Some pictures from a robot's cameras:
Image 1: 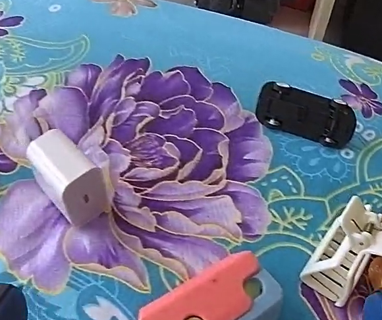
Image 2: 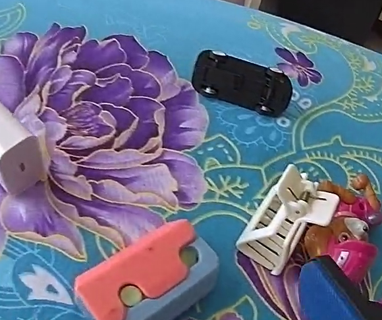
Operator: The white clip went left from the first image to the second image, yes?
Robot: yes
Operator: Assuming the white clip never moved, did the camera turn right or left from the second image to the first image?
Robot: left
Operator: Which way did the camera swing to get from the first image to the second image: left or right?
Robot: right
